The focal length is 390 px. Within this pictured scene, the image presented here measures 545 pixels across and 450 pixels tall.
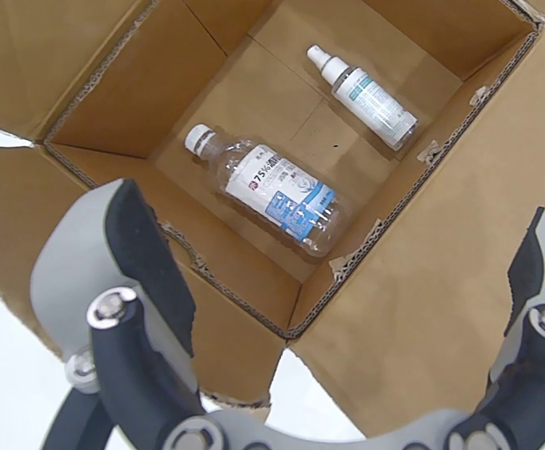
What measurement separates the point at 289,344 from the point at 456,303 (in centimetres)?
12.1

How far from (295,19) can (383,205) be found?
0.24 m

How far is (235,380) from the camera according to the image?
0.670 feet

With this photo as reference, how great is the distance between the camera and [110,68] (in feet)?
0.95

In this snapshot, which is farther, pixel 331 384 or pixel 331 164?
pixel 331 164

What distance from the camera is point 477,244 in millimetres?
225

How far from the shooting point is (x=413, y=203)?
254 mm

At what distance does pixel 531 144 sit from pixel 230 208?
0.30m

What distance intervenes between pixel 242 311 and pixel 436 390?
0.14m

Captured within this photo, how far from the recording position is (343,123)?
1.351 ft

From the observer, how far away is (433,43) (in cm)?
36.0

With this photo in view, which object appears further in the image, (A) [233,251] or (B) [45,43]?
(A) [233,251]

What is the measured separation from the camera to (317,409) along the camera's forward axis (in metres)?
0.45

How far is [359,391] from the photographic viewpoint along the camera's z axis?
24.8cm

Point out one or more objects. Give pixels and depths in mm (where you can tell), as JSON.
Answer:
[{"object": "large clear bottle", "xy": [277, 194]}, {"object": "small white spray bottle", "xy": [361, 94], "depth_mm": 368}]

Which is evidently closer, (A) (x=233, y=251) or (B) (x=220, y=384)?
(B) (x=220, y=384)

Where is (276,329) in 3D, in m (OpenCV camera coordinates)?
(0.004, 0.075, 0.286)

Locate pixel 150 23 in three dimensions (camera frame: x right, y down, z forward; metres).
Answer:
(-0.092, -0.150, 0.289)
